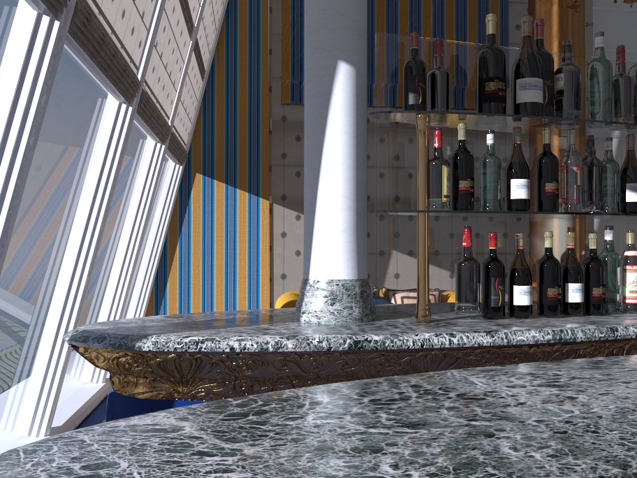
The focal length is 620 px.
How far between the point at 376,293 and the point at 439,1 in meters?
6.25

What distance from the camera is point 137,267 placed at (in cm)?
2496

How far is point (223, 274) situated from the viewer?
22.8 feet

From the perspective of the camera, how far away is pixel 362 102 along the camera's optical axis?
5.57 feet

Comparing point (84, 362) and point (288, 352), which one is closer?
point (288, 352)

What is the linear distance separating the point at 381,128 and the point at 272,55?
565cm

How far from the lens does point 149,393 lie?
151cm

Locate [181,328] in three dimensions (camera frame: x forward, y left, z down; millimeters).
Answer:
(1556, 342, 223)

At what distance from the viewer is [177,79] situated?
5.33 metres

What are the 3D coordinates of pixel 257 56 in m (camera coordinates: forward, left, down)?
(7.03, 0.69, -2.07)

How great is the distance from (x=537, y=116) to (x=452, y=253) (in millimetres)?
449

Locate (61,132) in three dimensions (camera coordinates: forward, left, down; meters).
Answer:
(23.12, 9.59, -3.97)

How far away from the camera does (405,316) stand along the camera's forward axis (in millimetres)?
1816

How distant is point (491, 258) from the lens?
68.7 inches

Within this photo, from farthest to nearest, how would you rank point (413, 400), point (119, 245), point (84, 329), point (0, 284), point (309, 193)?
point (0, 284) > point (119, 245) > point (309, 193) > point (84, 329) > point (413, 400)

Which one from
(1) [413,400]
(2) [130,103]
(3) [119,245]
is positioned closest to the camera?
(1) [413,400]

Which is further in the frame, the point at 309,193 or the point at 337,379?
the point at 309,193

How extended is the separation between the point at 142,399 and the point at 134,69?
2795 mm

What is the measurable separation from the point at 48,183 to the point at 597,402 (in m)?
24.4

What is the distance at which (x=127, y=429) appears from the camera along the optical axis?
699 mm

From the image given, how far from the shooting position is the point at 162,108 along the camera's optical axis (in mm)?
4977

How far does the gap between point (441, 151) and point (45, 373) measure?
315 cm

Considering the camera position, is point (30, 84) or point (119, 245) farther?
point (119, 245)
